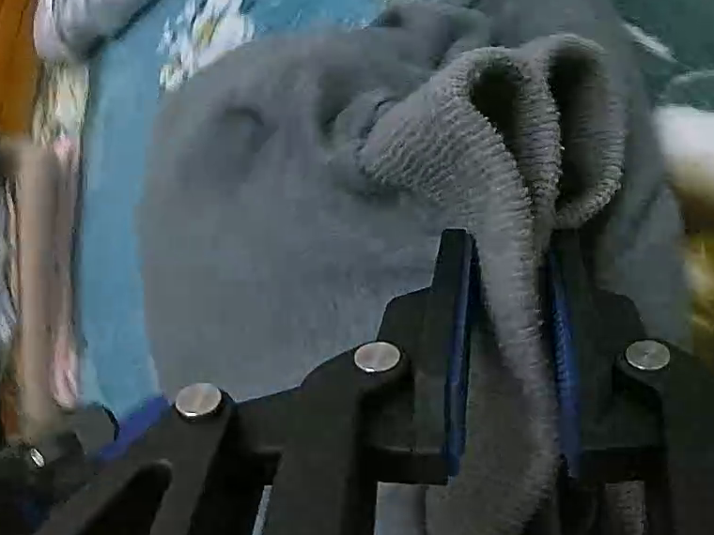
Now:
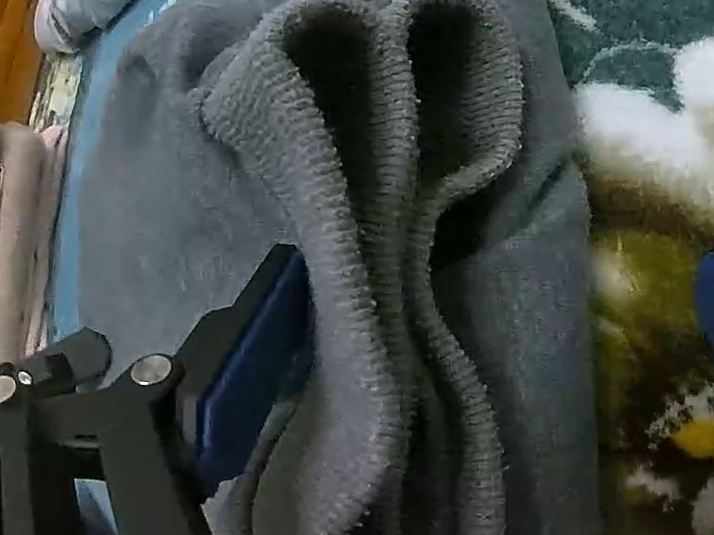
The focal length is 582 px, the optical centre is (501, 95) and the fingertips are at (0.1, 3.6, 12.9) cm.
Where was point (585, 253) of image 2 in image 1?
[681, 261]
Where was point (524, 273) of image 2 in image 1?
[637, 284]
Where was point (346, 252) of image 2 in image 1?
[526, 278]
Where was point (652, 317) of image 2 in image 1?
out of view
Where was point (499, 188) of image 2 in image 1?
[610, 209]
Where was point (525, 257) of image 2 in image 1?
[636, 271]
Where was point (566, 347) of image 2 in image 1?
[676, 346]
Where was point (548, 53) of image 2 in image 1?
[635, 83]
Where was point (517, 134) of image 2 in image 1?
[621, 161]
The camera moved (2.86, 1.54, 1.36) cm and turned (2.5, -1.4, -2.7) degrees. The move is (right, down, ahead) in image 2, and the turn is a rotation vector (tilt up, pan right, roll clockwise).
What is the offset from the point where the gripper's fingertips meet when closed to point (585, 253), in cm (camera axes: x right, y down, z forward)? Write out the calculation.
In image 1: (681, 261)
Lens distortion: too large to triangulate
Estimated depth ≈ 12.1 cm
Right of the camera = (x - centre x) * depth / focal length = (585 - 501) * 12.1 / 582 = 1.7 cm
Down from the camera = (y - centre y) * depth / focal length = (253 - 95) * 12.1 / 582 = 3.3 cm
Offset = (right, down, depth) - fingertips = (1.7, 3.3, 12.1) - (0.1, 3.6, 12.9) = (1.6, -0.3, -0.8) cm
Between the fingers? yes
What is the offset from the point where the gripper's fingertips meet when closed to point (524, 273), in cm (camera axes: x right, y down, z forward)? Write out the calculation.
In image 1: (637, 284)
Lens distortion: small
Corrected for the turn = (637, 284) rotated by (-2.5, 1.4, 2.7) degrees = (644, 320)
Disparity in x = 644 - 524 = 120 px
Pixels from centre = 644 - 501 = 143 px
Depth = (focal length * move right - pixels from centre * move ahead) / disparity = (582 * 2.86 - 143 * 1.36) / 120 = (1664.52 - 194.48) / 120 = 1470.04 / 120 = 12.3 cm
Right of the camera ≈ 0.5 cm
Down from the camera ≈ 3.9 cm
Offset = (right, down, depth) - fingertips = (0.5, 3.9, 12.3) - (0.1, 3.6, 12.9) = (0.4, 0.3, -0.6) cm
Between the fingers? yes
